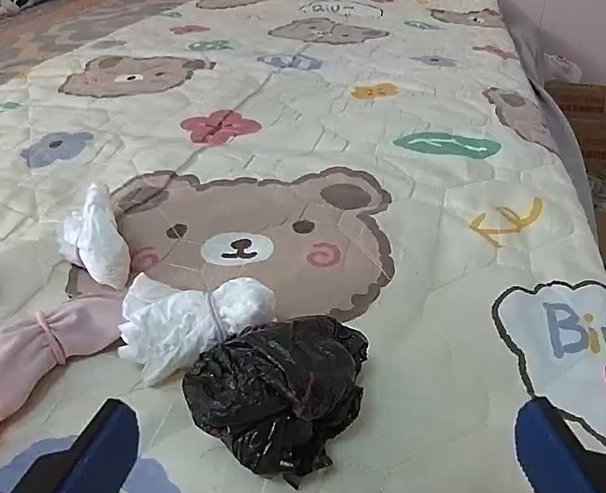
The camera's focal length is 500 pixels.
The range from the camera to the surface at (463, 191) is 16in.
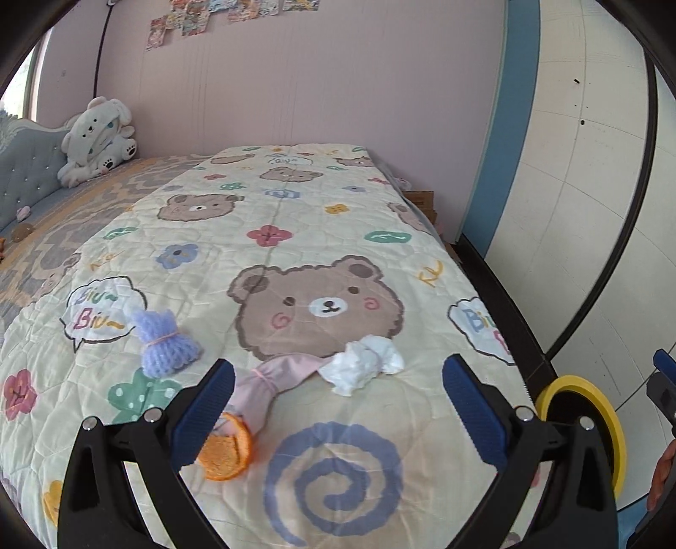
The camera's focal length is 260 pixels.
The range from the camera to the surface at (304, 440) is 7in.
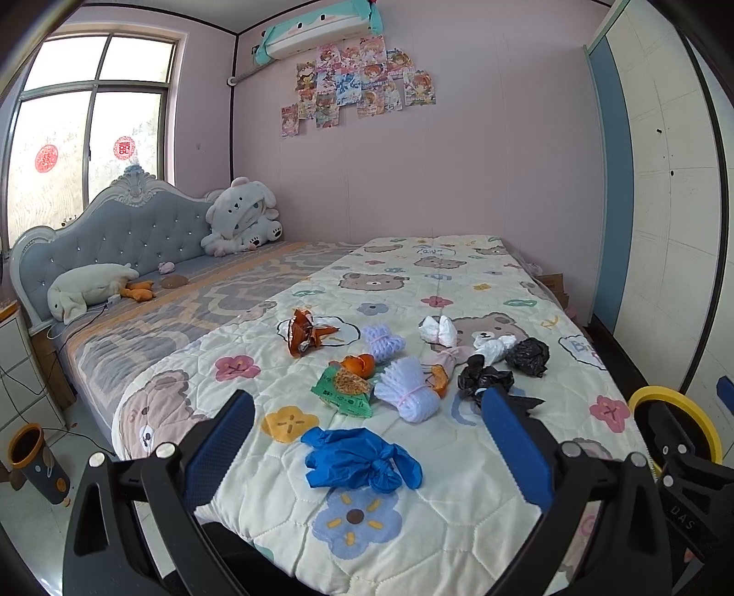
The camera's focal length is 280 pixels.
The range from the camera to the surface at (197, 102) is 61in.
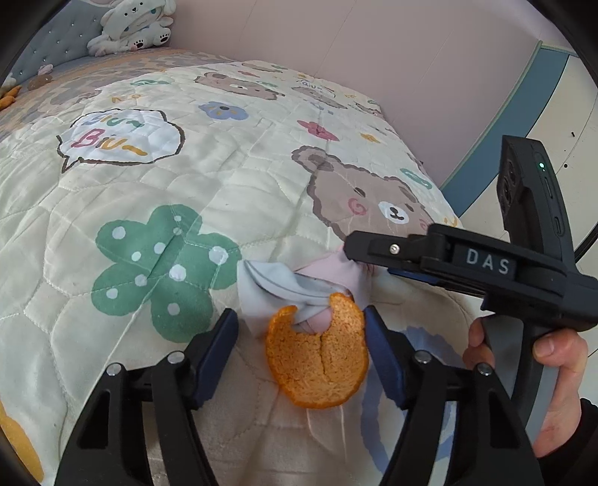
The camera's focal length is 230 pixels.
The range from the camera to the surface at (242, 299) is 4in.
